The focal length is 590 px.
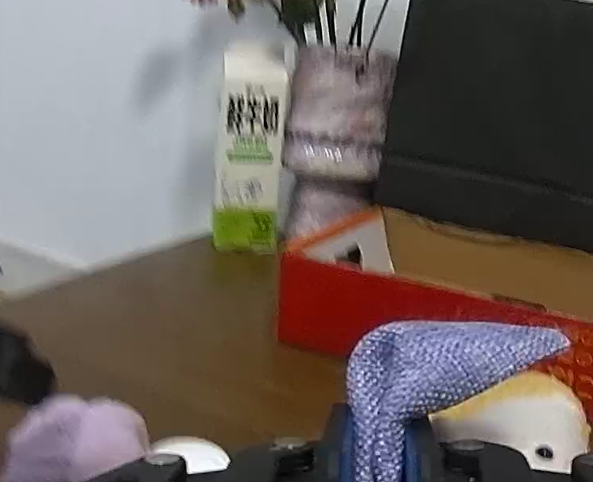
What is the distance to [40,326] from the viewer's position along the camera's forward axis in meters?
0.422

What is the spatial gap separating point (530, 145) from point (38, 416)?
494mm

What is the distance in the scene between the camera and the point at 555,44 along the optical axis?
1.697 feet

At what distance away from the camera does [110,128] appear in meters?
0.943

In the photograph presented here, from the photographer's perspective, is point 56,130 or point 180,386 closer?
point 180,386

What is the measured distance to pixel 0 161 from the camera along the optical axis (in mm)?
1103

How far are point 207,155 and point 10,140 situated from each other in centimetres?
49.8

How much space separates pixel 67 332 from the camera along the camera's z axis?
419 mm

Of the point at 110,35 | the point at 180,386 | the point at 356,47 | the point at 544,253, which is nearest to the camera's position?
the point at 180,386

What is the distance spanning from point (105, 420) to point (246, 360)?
0.182 meters

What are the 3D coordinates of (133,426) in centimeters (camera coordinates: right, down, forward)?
(-6.9, 7.5, 23.0)

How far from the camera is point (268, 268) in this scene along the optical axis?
61.4 cm

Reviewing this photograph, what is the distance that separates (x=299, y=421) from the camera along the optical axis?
33.3cm

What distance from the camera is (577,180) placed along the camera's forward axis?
0.526 meters

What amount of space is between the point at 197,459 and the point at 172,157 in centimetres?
68.8

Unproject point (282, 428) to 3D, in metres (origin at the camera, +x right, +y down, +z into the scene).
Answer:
(-0.009, 0.105, 0.322)

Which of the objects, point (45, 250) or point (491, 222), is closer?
point (491, 222)

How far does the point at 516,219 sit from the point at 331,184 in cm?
20.5

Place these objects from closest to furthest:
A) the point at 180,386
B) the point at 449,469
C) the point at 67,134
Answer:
the point at 449,469 → the point at 180,386 → the point at 67,134

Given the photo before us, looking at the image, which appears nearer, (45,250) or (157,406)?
(157,406)

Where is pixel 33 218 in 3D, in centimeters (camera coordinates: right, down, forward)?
(-51.6, -5.0, 107.6)

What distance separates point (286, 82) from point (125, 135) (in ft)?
1.314

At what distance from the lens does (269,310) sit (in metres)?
0.498
